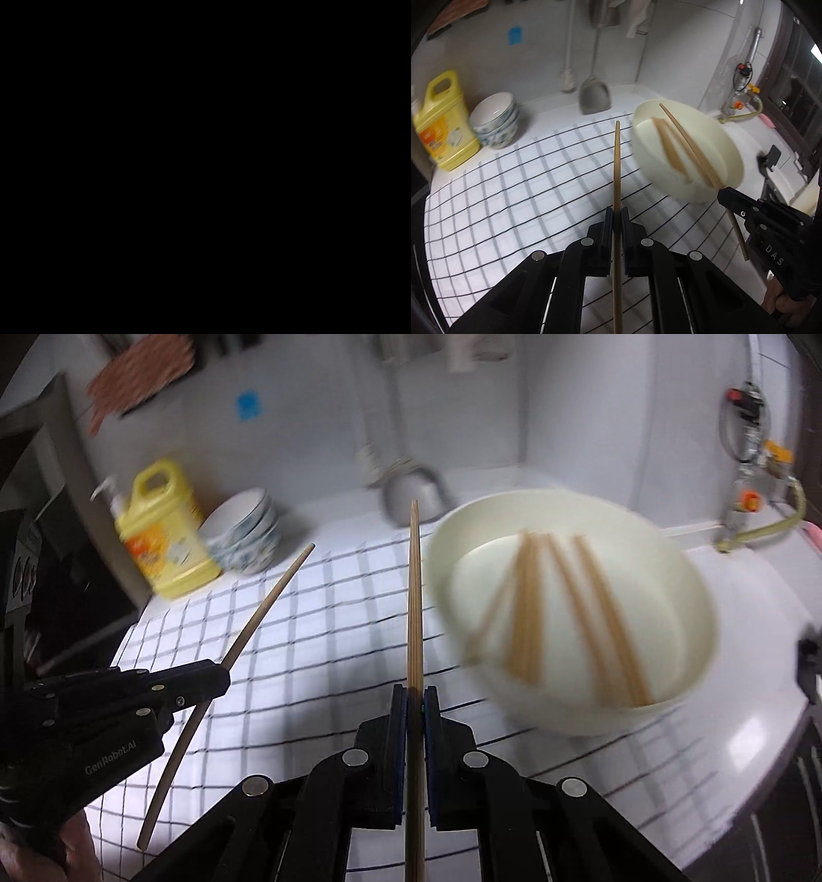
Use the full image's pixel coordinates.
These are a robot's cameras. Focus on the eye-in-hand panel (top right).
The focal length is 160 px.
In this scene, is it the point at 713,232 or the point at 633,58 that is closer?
the point at 713,232

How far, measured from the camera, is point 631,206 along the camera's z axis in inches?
10.54

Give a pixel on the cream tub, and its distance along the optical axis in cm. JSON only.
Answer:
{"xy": [732, 164], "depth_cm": 32.4}

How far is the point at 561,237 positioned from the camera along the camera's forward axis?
0.21 meters

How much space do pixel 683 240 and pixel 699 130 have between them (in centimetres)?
32.6

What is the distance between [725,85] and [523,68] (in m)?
0.64

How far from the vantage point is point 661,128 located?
38.0 cm

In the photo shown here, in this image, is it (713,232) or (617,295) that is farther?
(713,232)

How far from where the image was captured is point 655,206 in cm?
27.5

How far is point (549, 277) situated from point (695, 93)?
0.50 metres

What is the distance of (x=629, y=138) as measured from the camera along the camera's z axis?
374 millimetres

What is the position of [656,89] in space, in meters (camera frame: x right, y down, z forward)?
(0.139, -0.286, 0.486)

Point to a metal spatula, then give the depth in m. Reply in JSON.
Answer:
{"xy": [594, 94], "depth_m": 0.372}

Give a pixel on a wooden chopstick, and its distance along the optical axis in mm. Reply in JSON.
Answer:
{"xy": [617, 164], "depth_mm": 153}

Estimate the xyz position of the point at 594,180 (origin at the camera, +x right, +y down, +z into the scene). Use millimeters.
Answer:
(-40, 15, 287)

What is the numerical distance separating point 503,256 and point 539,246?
0.07 meters

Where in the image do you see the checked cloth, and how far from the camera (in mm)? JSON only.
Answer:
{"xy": [513, 185], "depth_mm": 248}

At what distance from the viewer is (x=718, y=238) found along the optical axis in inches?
9.67

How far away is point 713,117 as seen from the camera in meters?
0.53

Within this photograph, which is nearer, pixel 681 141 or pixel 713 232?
pixel 713 232

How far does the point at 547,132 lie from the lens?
0.33 meters

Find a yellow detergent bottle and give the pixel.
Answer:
(444, 123)
